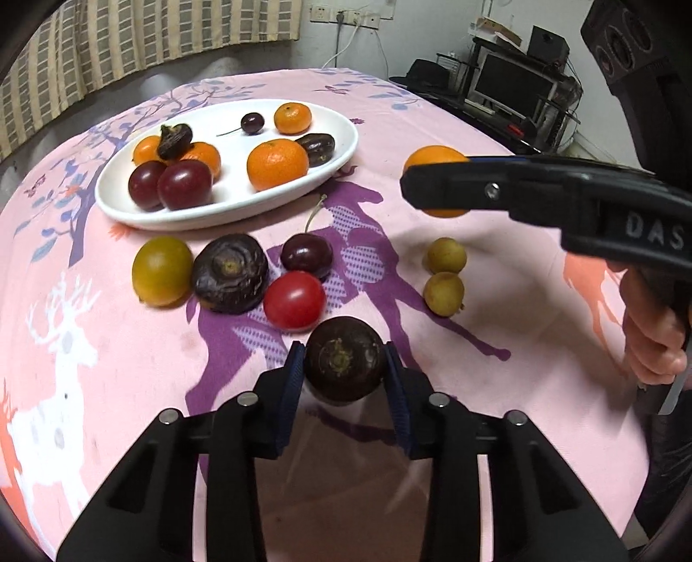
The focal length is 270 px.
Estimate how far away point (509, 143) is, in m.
0.736
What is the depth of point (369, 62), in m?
0.928
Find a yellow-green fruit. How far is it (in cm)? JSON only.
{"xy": [162, 270], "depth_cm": 11.7}
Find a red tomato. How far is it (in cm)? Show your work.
Pixel: (294, 299)
Edges: (279, 330), (310, 273)
Span in the image = sqrt((310 - 279)^2 + (330 - 273)^2) = 65 px
Actual span ≈ 3.1 cm
Distance from the camera = focal length * actual span / span in the image = 270 * 3.1 / 65 = 12.9 cm
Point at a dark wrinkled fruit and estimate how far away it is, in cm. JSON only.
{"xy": [344, 358], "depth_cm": 10.3}
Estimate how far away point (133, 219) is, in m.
0.124
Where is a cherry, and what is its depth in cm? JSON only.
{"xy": [306, 256], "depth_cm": 14.0}
